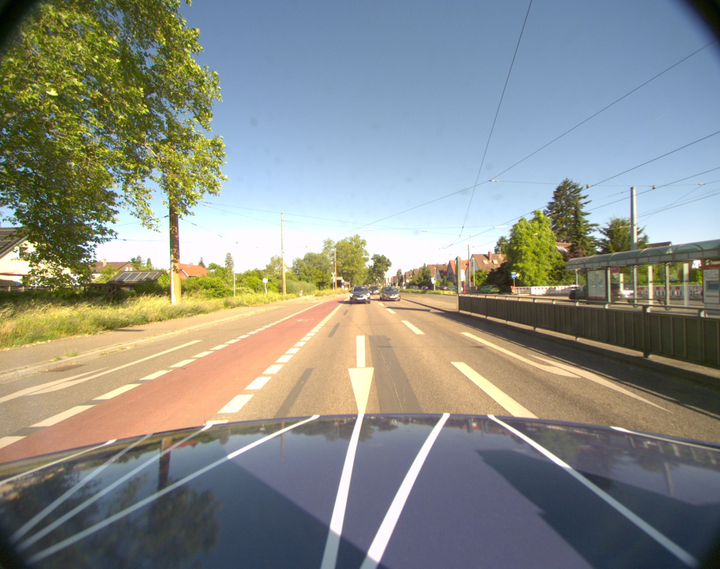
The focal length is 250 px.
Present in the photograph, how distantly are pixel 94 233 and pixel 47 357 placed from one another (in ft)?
21.8

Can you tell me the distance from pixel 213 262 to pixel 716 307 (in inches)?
2693

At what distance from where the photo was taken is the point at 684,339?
3.91m

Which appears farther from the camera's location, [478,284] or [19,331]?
[478,284]

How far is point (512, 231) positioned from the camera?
38862 mm

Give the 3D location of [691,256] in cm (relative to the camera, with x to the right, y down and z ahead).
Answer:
(1308, -122, 1002)

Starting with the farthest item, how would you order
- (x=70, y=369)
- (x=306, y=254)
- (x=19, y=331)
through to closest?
(x=306, y=254), (x=19, y=331), (x=70, y=369)

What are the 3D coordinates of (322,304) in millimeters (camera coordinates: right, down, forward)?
(-3495, 1565, 22433)

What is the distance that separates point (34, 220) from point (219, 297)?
48.9ft

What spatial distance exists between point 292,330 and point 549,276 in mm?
44703

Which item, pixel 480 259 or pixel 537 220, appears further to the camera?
pixel 480 259

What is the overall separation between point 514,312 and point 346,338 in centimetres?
558

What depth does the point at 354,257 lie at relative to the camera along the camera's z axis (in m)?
74.9

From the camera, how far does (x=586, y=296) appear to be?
16.1m

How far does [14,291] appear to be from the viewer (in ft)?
70.7

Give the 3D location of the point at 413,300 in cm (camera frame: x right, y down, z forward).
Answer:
(507, 128, 2453)

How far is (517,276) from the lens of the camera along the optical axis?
126ft

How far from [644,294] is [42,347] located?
2709 cm

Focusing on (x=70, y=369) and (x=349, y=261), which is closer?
(x=70, y=369)

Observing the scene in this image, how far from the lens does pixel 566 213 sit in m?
63.6

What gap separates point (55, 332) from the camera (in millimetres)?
7570

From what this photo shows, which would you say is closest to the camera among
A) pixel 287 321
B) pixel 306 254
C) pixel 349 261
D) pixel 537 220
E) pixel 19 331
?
pixel 19 331

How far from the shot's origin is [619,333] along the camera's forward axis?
16.1 feet
